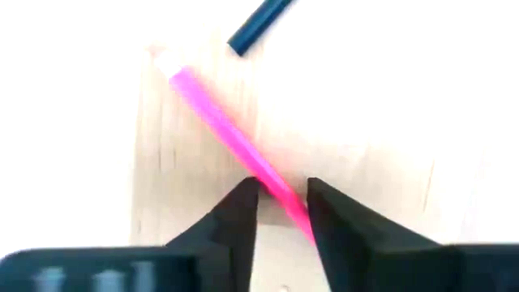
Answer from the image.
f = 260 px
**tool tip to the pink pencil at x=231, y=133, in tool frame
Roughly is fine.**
2 cm to the left, then 3 cm up, then 1 cm back

